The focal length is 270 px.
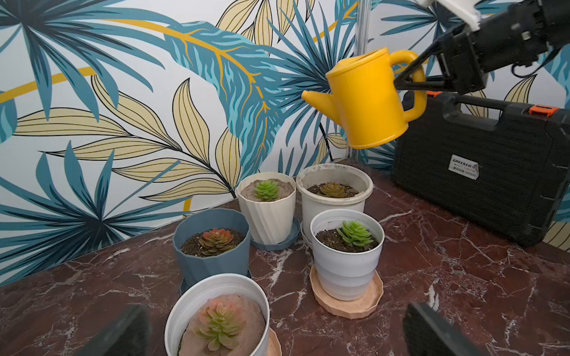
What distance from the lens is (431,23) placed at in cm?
76.2

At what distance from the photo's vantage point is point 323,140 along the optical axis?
3.359 ft

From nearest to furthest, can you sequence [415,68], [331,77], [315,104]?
[415,68] < [331,77] < [315,104]

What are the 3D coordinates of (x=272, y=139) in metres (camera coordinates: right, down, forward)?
(-0.041, -0.121, 0.875)

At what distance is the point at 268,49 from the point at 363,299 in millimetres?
642

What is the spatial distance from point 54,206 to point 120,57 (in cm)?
33.5

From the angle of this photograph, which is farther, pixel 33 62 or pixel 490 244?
pixel 490 244

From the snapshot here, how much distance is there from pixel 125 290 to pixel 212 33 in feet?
1.893

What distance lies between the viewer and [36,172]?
1.737ft

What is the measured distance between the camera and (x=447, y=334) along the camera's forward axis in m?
0.079

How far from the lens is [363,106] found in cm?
38.4

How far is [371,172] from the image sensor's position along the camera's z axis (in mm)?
959

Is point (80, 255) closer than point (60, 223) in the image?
No

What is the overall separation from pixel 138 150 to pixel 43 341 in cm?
37.2

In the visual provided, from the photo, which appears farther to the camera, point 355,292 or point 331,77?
point 355,292

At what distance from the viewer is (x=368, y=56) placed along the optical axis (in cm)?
36.3

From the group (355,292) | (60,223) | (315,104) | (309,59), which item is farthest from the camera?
(309,59)

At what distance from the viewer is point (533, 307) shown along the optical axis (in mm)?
504

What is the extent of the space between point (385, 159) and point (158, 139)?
783 millimetres

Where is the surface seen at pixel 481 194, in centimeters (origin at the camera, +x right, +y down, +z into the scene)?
(47.2, 3.5, 66.5)

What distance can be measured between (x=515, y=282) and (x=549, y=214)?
157mm

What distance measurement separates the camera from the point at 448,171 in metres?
0.715

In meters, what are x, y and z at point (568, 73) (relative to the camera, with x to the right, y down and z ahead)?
(0.605, -0.212, 0.583)
